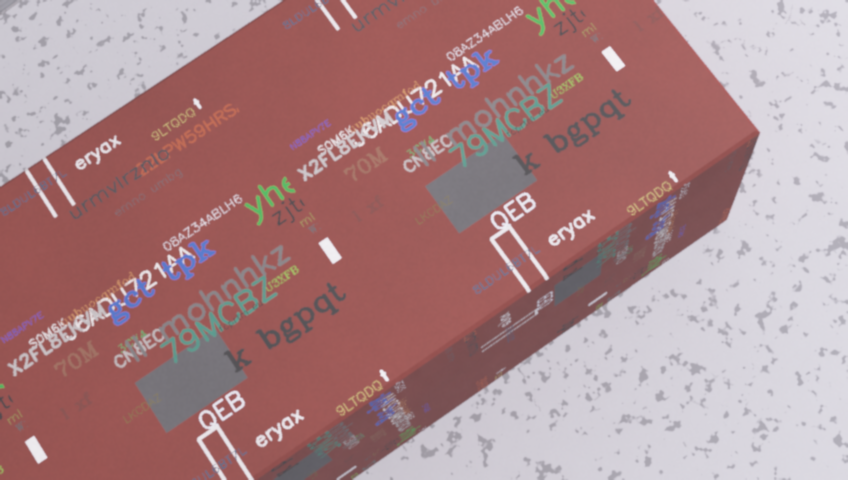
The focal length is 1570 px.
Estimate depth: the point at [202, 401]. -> It's roughly 311 millimetres from the lens.
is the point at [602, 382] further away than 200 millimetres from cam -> Yes.
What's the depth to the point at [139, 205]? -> Roughly 323 millimetres from the viewpoint.
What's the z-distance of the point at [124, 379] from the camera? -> Around 314 millimetres.
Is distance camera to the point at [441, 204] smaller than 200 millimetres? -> No.
